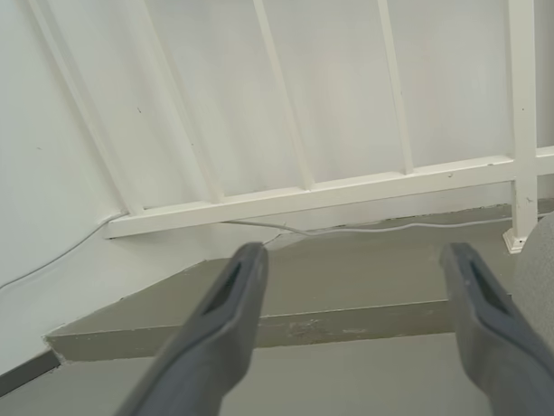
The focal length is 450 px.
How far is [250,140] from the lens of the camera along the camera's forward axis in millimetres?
1097

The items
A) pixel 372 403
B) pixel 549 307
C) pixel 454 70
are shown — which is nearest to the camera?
pixel 549 307

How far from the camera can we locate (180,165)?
1.059 m

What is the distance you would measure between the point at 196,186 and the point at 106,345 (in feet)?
1.300

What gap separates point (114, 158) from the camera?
936 millimetres

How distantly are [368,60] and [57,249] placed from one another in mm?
770

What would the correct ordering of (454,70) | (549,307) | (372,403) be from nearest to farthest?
(549,307), (372,403), (454,70)

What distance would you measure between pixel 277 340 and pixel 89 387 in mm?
404

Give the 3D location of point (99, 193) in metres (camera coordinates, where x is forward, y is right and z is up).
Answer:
(0.992, -0.367, 0.031)

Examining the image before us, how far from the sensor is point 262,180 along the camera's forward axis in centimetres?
113.4

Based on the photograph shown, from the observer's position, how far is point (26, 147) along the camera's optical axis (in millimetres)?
909

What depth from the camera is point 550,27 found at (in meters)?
0.845

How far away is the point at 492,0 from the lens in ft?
2.739

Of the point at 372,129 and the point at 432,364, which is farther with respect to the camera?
the point at 372,129

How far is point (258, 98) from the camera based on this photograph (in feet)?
3.439

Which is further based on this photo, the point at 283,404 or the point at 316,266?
the point at 316,266

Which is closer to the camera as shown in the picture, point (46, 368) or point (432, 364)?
point (432, 364)

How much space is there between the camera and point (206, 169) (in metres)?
0.906

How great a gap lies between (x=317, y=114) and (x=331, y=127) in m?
0.045

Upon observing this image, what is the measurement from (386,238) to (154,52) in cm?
58.8

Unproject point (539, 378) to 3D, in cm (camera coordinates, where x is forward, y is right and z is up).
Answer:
(6.5, 4.2, -2.7)

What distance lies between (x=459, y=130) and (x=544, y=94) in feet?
0.634

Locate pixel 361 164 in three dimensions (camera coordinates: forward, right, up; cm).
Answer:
(106.3, 20.8, 10.7)
